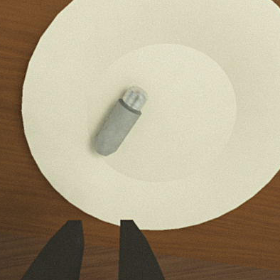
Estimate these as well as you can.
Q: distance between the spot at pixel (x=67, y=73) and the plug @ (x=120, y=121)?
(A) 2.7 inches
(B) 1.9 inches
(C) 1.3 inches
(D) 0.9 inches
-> B
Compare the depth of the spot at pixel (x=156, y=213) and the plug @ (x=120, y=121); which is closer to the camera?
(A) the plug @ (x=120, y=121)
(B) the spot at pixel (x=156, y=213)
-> A
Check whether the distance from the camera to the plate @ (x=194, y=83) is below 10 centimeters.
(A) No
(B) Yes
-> A
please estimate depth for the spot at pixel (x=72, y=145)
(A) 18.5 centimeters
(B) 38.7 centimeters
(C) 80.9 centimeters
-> A
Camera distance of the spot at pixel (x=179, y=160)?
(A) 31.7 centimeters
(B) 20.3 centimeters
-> B
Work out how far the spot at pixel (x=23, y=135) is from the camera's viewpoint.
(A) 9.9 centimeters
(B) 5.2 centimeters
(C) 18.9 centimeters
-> C
